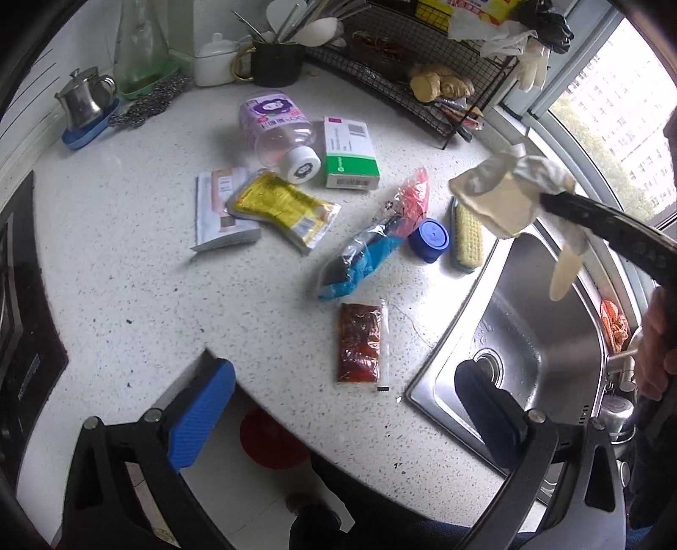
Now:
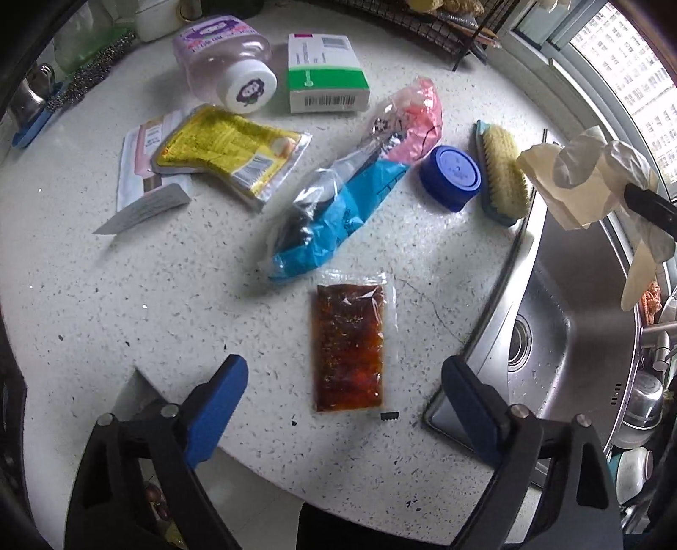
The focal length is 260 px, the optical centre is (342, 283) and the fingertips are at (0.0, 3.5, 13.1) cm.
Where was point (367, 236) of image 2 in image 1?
[372, 276]
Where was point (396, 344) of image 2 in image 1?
[387, 343]
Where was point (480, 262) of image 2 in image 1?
[445, 296]
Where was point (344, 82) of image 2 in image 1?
[363, 169]
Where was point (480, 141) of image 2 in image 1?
[453, 211]
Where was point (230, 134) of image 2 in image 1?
[286, 198]
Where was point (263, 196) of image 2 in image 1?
[310, 245]
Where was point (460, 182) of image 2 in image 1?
[434, 244]
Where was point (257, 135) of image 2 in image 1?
[305, 201]
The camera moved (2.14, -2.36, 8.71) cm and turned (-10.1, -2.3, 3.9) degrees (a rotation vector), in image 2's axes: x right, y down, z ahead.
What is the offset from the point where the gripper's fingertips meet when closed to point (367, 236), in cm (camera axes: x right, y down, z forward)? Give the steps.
In image 1: (372, 276)
Lens distortion: small
With the camera's turn undone = (372, 276) rotated by (10.1, 2.3, -3.9) degrees = (381, 227)
Disparity in x = 381 - 367 = 14 px
Pixels from centre = 381 - 342 = 39 px
Depth = (focal length * move right - pixels from centre * move ahead) / disparity = (260 * 2.14 - 39 * 8.71) / 14 = (556.4 - 339.69) / 14 = 216.71 / 14 = 15.5 cm
Right of the camera = (x - centre x) * depth / focal length = (367 - 342) * 15.5 / 260 = 1.5 cm
Down from the camera = (y - centre y) * depth / focal length = (236 - 283) * 15.5 / 260 = -2.8 cm
Offset = (right, down, depth) - fingertips = (1.5, -2.8, 15.5) - (0.0, 3.5, 13.1) = (1.5, -6.3, 2.4) cm
If I closed now, would that point be between the fingertips? no
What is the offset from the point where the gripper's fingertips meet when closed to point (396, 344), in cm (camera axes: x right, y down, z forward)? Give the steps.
In image 1: (387, 343)
Lens distortion: small
With the camera's turn undone = (387, 343) rotated by (10.1, 2.3, -3.9) degrees = (399, 293)
Disparity in y = 293 - 344 = -51 px
Pixels from centre = 293 - 283 = 10 px
Depth = (focal length * move down - pixels from centre * move ahead) / disparity = (260 * (-2.36) - 10 * 8.71) / (-51) = (-613.6 - 87.1) / (-51) = -700.7 / (-51) = 13.7 cm
Right of the camera = (x - centre x) * depth / focal length = (396 - 342) * 13.7 / 260 = 2.8 cm
Down from the camera = (y - centre y) * depth / focal length = (344 - 283) * 13.7 / 260 = 3.2 cm
Offset = (right, down, depth) - fingertips = (2.8, 3.2, 13.7) - (0.0, 3.5, 13.1) = (2.8, -0.3, 0.6) cm
If I closed now, would that point be between the fingertips? maybe
